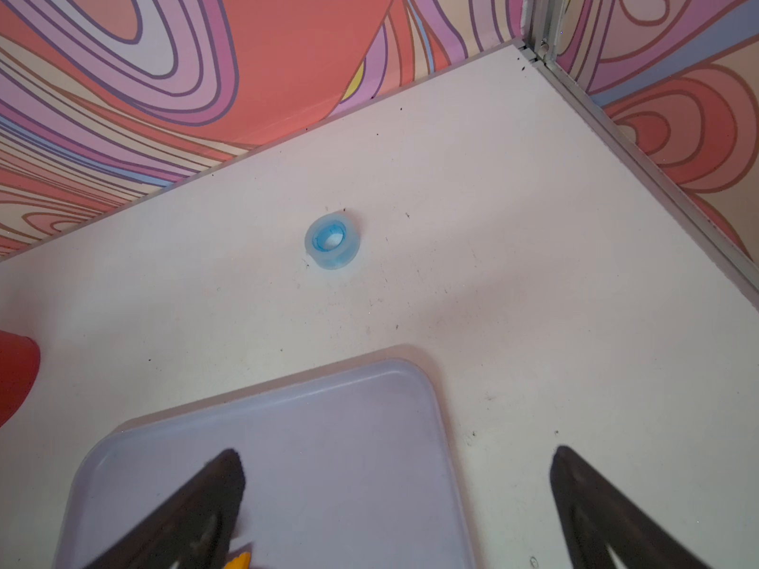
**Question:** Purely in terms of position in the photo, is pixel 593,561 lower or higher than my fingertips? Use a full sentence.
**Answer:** In the photo, pixel 593,561 appears lower than the fingertips.

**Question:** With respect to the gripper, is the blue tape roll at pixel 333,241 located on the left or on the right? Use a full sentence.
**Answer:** For alignment with the blue tape roll at pixel 333,241, the direction of travel is left.

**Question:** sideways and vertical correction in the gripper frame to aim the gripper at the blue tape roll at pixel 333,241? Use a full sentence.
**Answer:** To center the blue tape roll at pixel 333,241 on the tool axis, the gripper moves 73 mm left and 24 mm down.

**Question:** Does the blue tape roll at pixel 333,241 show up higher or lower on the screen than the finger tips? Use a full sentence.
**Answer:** The blue tape roll at pixel 333,241 is higher in the photo.

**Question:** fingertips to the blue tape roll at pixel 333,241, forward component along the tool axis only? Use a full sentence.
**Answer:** Moving straight along its axis, the tool tip reaches the level of the blue tape roll at pixel 333,241 after 255 mm.

